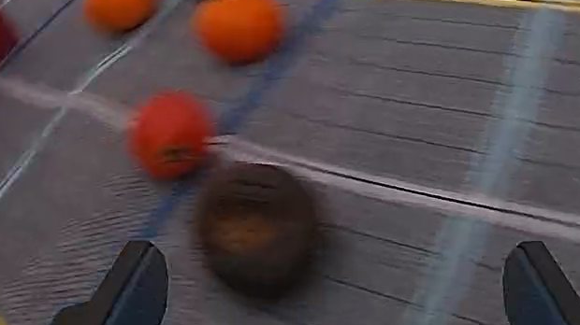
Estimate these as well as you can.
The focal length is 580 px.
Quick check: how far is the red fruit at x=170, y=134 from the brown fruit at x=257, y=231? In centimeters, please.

5.9 centimeters

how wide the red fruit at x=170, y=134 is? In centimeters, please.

3.4 centimeters

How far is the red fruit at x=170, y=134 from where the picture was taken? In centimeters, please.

19.6 centimeters

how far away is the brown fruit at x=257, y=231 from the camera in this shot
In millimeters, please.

155 millimeters

